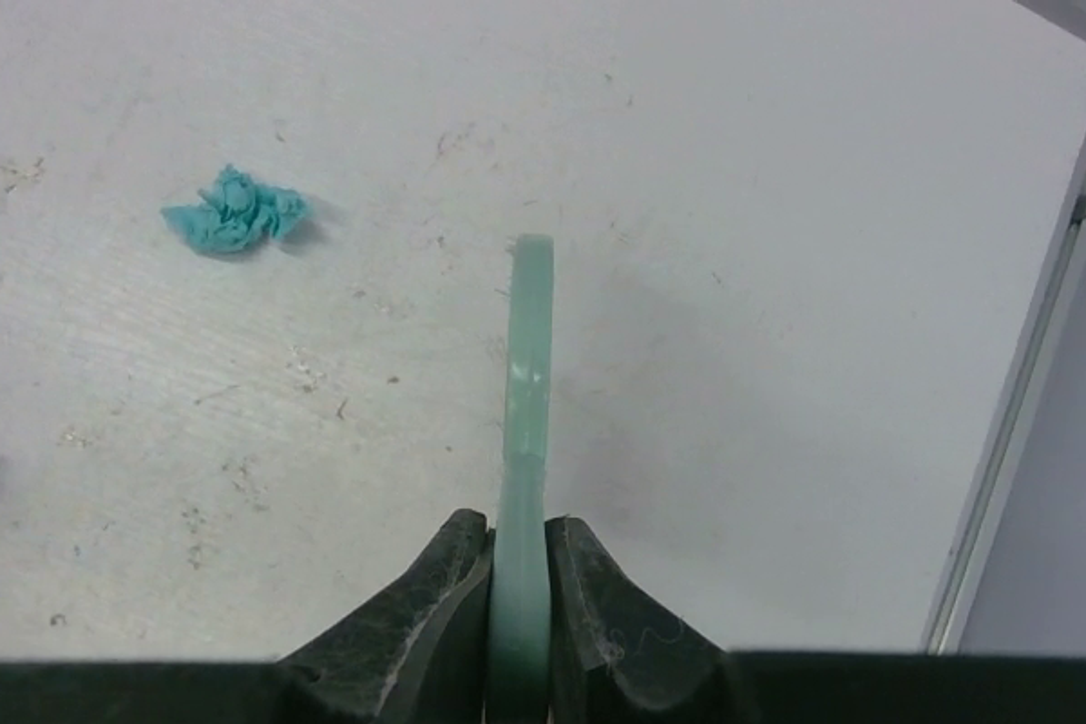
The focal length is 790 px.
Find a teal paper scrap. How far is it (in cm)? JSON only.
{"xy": [239, 212], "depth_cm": 36.3}
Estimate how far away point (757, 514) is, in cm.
40.8
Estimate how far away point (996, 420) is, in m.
0.44
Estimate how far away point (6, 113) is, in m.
0.36
